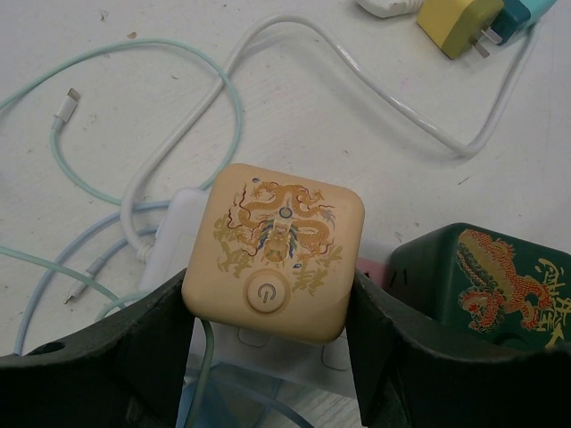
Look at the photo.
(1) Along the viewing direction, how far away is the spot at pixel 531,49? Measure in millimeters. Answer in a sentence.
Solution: Relative to the camera, the spot at pixel 531,49 sits at a depth of 266 mm.
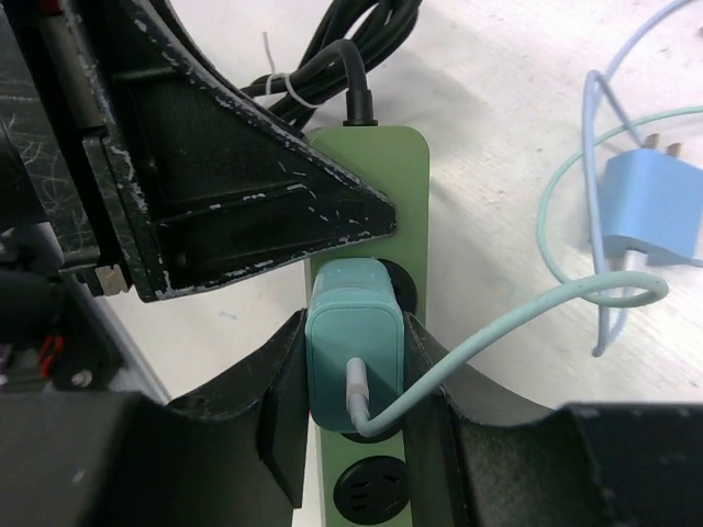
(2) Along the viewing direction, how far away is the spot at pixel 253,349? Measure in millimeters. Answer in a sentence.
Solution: Relative to the camera, the spot at pixel 253,349 sits at a depth of 303 mm.
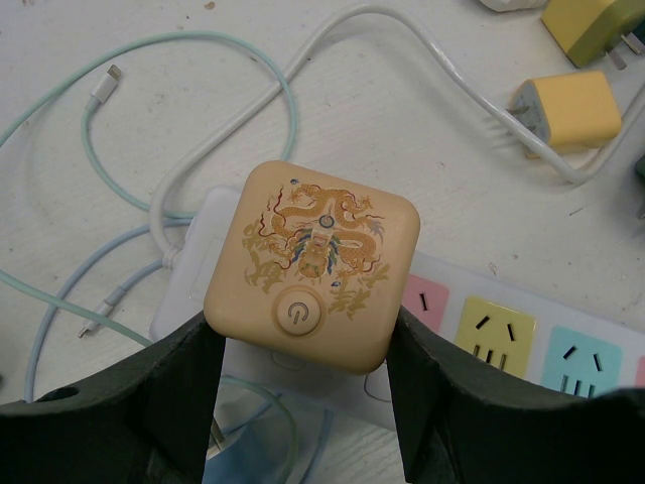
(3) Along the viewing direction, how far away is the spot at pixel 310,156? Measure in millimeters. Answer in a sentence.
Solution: Relative to the camera, the spot at pixel 310,156 sits at a depth of 222 mm.
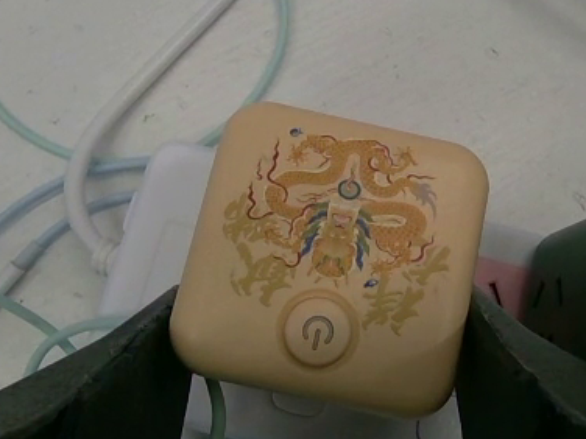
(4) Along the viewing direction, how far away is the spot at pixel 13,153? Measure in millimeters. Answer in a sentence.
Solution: Relative to the camera, the spot at pixel 13,153 sits at a depth of 222 mm.
